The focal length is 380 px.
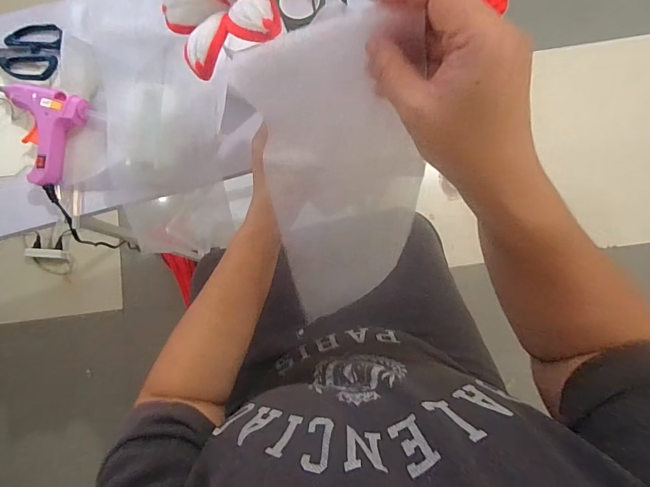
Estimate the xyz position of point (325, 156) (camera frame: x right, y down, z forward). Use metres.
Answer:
(-0.001, -0.073, 0.318)

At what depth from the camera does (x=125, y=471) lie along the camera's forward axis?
0.263 metres

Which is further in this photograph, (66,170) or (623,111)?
(623,111)

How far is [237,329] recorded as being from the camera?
0.362 m

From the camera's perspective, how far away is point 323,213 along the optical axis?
0.344 metres

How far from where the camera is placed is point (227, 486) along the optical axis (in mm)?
239

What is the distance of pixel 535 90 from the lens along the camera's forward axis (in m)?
1.168

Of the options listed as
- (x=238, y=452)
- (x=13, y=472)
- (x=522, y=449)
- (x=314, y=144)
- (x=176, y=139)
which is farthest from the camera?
(x=13, y=472)

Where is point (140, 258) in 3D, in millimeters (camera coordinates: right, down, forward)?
(-537, 45, 1069)

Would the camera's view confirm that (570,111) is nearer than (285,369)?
No

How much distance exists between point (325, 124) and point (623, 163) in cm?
119.2

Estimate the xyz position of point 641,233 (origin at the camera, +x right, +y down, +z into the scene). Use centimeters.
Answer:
(90.8, -2.8, 114.9)

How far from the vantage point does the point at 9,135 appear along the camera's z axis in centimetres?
43.1

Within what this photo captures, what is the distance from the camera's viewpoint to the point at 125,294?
106.4 centimetres

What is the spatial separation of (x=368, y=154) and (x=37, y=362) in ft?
3.781

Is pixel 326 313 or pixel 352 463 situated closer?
pixel 352 463

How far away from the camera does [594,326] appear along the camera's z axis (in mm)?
275

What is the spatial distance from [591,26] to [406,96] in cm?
231.3

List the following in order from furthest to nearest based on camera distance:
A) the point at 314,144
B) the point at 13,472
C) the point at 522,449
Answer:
the point at 13,472 → the point at 314,144 → the point at 522,449

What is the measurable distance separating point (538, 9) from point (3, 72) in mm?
2327

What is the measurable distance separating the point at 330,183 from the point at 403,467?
21.8 centimetres

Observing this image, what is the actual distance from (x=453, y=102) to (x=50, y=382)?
1258 millimetres

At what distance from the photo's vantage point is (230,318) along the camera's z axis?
0.355 metres
